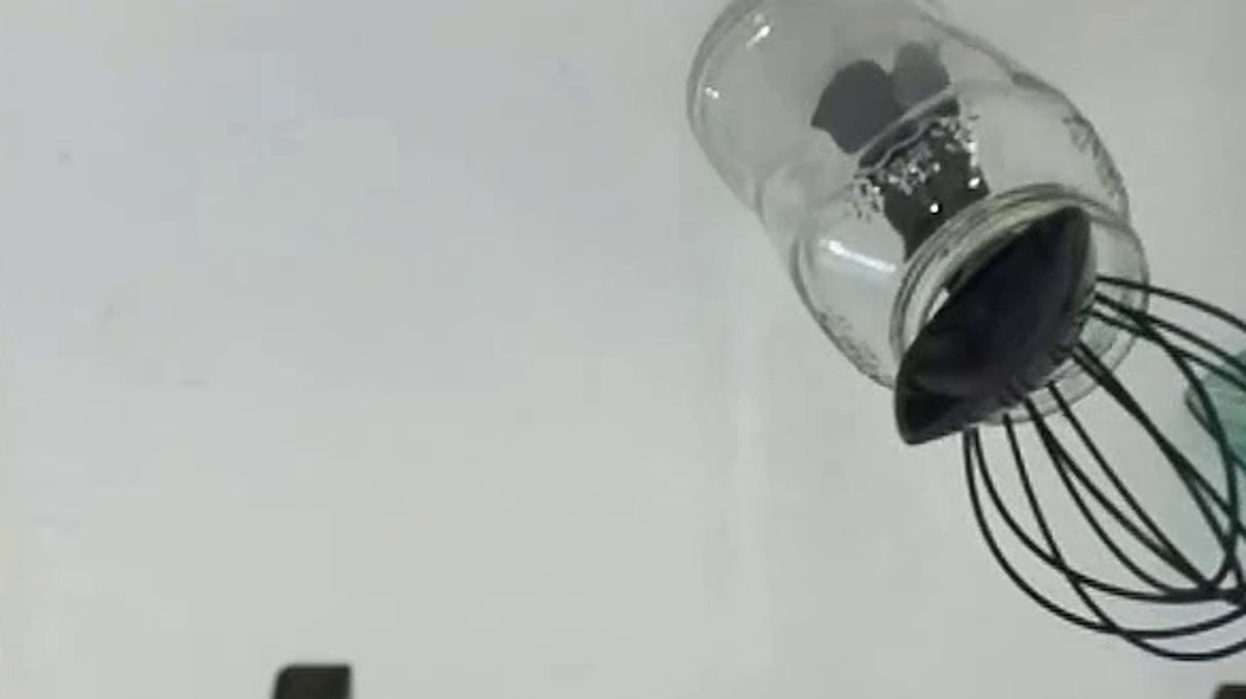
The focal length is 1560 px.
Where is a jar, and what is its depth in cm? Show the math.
Pixel: (919, 168)
Edges: (789, 273), (1058, 94)
Size in the image = sqrt((1058 - 789)^2 + (273 - 94)^2) = 323 px
Actual size ≈ 7.9 cm
Distance = focal length * actual size / size in the image = 1560 * 7.9 / 323 = 38.2 cm
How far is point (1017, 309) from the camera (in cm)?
34.9
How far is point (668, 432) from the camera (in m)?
0.60
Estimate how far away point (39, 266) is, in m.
0.52
